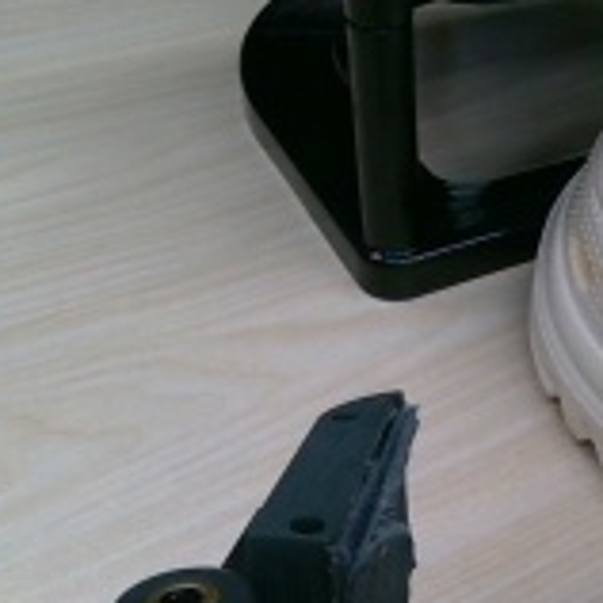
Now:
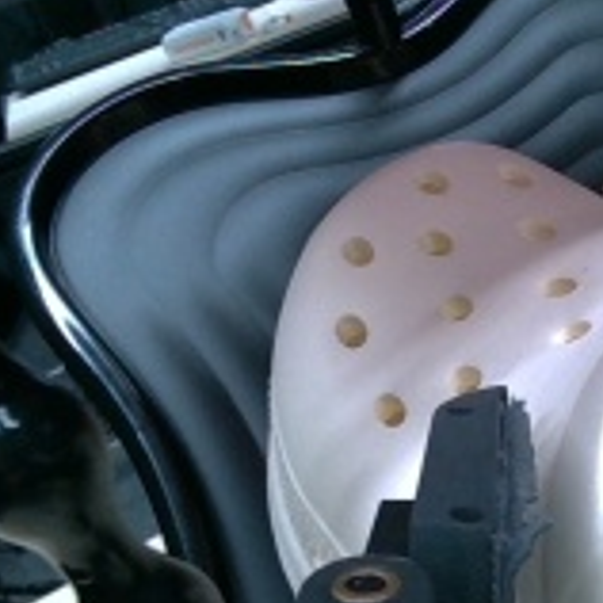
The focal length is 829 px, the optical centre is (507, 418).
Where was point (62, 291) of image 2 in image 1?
out of view
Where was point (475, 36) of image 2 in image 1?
out of view
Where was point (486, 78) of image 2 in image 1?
out of view
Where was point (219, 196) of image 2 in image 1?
out of view
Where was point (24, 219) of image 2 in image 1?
out of view
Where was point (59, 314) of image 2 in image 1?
out of view
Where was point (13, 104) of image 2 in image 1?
out of view
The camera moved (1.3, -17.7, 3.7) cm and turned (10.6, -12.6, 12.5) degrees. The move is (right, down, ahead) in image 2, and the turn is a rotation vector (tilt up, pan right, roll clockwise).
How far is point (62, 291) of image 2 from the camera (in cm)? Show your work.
Same point in image 1: out of view, so can't triangulate
Depth ≈ 24.4 cm
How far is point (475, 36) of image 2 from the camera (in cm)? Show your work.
Same point in image 1: out of view, so can't triangulate
Depth ≈ 29.6 cm
